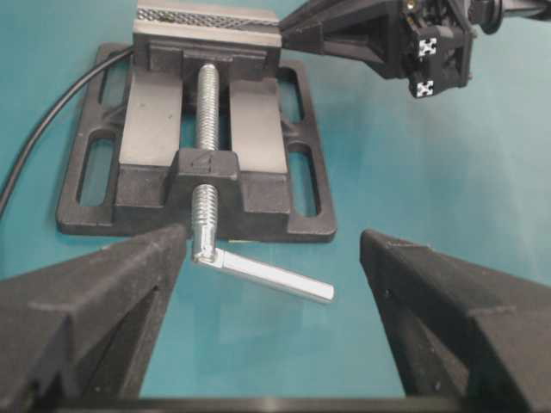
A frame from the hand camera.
<question>What's the camera's distance to the spot at (x=465, y=106)? Use cm. A rough figure will do.</question>
<answer>48</answer>
<question>Has the spot at (x=331, y=16) got more than 20 cm of space between it and the camera?</question>
<answer>yes</answer>
<question>I'd like the distance from the camera to the spot at (x=123, y=255). Use cm. A rough figure will do.</question>
<answer>12</answer>
<question>Which lies at the greater depth: the spot at (x=58, y=232) or the spot at (x=114, y=49)?</question>
<answer>spot at (x=114, y=49)</answer>
<question>20 cm — is the spot at (x=206, y=304) closer than that to the camera?</question>
<answer>no</answer>
<question>Report the point-to-point distance between the spot at (x=465, y=106) and the spot at (x=123, y=255). Use cm. A rough figure will do.</question>
<answer>42</answer>
<question>If you stretched a string from the spot at (x=114, y=49) straight to the spot at (x=206, y=304), how long would it be? Use cm. A rough figure will do.</question>
<answer>24</answer>
<question>Where along the depth axis is the spot at (x=133, y=154), counting from the camera? Use cm. A rough figure will do.</question>
<answer>33</answer>
